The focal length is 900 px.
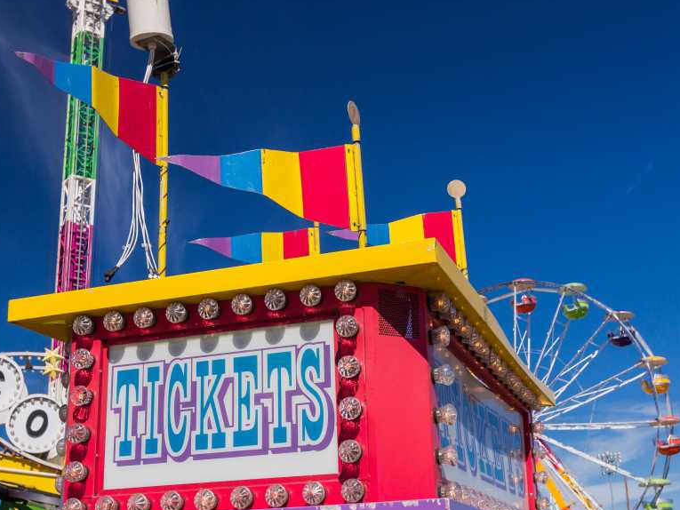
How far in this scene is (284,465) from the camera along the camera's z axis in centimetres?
976

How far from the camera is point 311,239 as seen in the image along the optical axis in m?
14.4

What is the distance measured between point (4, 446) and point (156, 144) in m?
19.5

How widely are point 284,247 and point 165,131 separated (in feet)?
9.37

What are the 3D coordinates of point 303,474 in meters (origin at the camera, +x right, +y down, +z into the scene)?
(-0.39, 2.35, 9.66)

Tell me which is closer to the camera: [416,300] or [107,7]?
[416,300]

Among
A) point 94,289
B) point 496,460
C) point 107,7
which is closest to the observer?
point 94,289

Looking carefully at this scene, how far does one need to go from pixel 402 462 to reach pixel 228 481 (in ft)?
6.57

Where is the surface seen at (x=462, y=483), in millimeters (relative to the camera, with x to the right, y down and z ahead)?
(1516, 2829, 11142)

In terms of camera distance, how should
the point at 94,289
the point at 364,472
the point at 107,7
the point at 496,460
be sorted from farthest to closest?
the point at 107,7
the point at 496,460
the point at 94,289
the point at 364,472

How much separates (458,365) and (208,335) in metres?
3.42

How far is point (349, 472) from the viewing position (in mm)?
9310

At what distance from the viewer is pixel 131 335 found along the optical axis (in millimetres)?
10857

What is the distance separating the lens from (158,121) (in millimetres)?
12797

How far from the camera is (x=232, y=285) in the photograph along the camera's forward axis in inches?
400

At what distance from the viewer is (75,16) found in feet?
165

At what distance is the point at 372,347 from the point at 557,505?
25.6 meters

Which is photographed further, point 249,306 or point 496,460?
point 496,460

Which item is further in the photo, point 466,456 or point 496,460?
point 496,460

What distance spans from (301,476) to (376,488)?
93 cm

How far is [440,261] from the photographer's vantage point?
9.46 meters

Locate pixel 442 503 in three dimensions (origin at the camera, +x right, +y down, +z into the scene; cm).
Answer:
(97, 235, 854)

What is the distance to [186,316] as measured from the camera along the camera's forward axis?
10.5 m
